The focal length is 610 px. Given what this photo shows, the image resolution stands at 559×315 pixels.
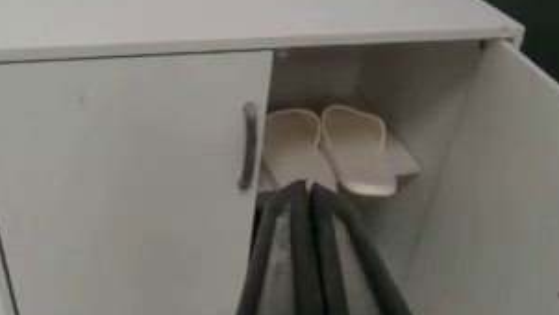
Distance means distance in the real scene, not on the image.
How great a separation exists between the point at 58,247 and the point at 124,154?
11.4 centimetres

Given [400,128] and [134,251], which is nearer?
[134,251]

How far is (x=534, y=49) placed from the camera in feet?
2.65

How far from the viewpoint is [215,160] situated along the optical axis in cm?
56.0

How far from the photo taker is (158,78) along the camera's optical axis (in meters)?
0.49

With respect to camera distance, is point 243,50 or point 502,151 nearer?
point 243,50

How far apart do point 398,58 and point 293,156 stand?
0.20m

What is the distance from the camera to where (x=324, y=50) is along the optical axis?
2.867 ft

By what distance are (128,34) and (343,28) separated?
180 millimetres

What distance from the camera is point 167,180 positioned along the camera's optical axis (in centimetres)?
55.4

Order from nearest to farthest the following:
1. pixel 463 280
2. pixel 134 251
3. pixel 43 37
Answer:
pixel 43 37, pixel 134 251, pixel 463 280

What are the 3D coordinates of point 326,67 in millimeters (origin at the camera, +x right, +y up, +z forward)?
(66, 127, 899)

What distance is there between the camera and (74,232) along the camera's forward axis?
1.786 ft

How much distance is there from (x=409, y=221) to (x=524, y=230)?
193mm

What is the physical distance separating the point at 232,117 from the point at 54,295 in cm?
24.9

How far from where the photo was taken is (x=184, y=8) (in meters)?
0.54

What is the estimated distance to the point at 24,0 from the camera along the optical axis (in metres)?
0.51

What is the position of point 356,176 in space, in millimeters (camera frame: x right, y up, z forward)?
(88, -24, 714)

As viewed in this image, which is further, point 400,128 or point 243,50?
point 400,128

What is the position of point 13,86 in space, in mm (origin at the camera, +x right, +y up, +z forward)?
(-198, 52, 451)

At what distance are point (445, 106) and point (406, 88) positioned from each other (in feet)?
0.29

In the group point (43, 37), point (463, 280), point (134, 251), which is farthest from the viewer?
point (463, 280)

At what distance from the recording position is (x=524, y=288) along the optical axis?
649 mm
